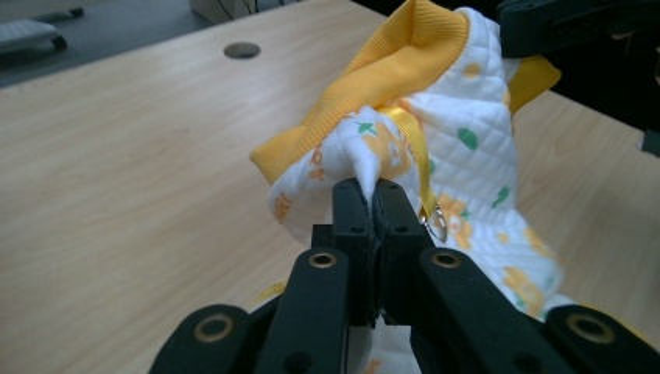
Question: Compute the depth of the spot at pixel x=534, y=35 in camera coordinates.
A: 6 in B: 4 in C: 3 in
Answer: A

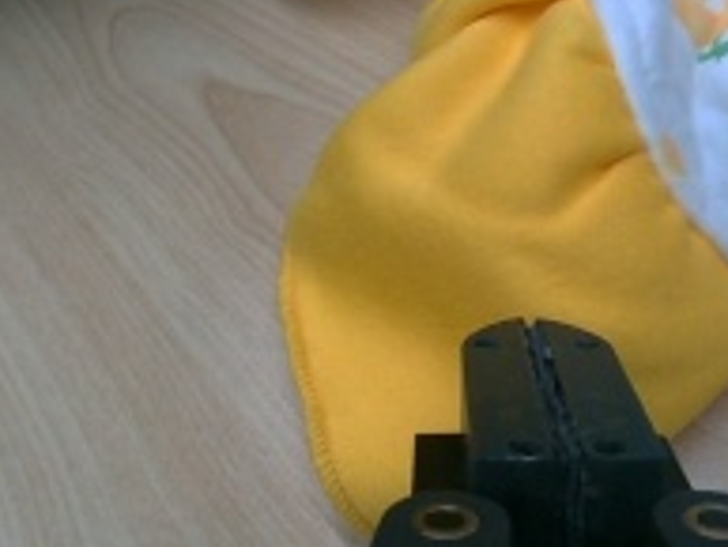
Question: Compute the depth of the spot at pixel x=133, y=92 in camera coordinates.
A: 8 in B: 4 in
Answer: A

